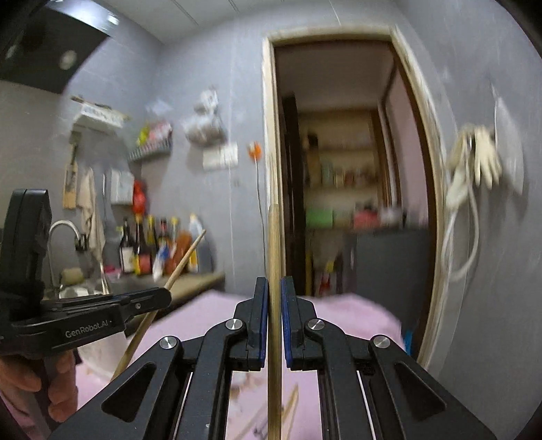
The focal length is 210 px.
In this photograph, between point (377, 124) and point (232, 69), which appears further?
point (377, 124)

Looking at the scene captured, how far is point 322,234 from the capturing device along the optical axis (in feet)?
6.774

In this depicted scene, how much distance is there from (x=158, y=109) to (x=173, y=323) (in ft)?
3.846

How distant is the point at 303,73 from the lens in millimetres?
1611

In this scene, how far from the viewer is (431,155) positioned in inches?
26.90

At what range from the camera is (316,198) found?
82.19 inches

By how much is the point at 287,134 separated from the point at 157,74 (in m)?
1.141

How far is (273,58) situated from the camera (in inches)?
33.82

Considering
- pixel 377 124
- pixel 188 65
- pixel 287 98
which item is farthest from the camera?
pixel 377 124

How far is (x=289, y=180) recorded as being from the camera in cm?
168.7

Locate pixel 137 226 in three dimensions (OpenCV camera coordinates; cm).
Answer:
(-57.6, 2.3, 79.3)

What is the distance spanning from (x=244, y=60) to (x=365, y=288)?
1376 mm

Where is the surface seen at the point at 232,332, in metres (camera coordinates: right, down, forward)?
(-0.015, 0.043, 0.072)

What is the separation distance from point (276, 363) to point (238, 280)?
2.654 ft

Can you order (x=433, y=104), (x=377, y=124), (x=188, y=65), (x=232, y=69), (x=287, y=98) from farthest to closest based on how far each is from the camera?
(x=377, y=124)
(x=287, y=98)
(x=188, y=65)
(x=232, y=69)
(x=433, y=104)

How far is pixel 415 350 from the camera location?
2.435ft

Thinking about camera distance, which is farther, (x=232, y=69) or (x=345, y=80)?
(x=345, y=80)

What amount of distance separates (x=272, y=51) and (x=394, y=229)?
118.4cm

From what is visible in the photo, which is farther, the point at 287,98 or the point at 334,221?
the point at 334,221

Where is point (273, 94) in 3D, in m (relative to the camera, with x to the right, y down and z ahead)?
(0.009, -0.567, 0.840)

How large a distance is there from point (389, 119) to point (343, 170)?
0.708 metres

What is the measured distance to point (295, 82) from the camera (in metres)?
1.768

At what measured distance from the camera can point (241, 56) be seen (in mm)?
868
